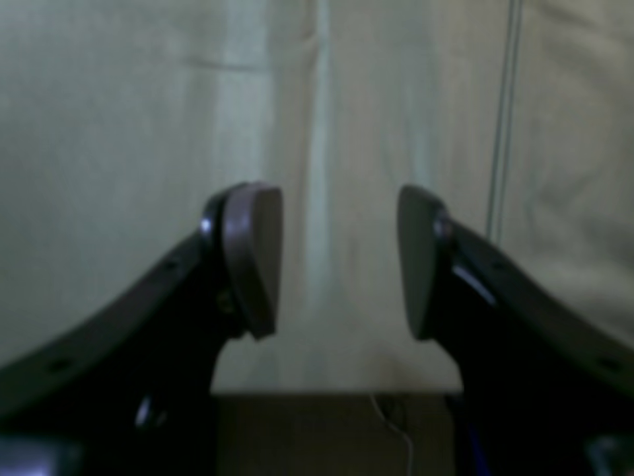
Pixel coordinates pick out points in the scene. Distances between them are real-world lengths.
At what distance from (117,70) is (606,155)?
1.032 ft

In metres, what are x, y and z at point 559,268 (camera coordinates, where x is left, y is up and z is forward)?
(-0.157, -0.020, 0.224)

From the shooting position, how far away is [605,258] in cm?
22.7

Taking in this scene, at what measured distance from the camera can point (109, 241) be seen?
0.203 metres

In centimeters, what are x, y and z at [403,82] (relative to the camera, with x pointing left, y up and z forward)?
(-5.6, 9.9, 22.8)

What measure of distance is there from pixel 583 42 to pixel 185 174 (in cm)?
28.1

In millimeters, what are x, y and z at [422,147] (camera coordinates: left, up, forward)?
(-67, 57, 225)

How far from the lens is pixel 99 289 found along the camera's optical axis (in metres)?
0.200

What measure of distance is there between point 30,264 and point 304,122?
16.7 cm

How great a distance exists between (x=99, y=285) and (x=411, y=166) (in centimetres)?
19.0

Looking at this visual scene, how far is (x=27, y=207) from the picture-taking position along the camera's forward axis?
0.201m

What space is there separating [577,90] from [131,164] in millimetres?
290

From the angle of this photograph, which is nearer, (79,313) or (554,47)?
(79,313)

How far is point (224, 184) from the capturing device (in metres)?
0.212

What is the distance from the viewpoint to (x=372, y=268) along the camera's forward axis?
0.707 ft

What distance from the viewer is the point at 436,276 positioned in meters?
0.085

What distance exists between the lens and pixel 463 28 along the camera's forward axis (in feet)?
0.768

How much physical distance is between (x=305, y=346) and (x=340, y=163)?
0.361 ft

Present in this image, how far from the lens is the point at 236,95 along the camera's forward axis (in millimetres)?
217
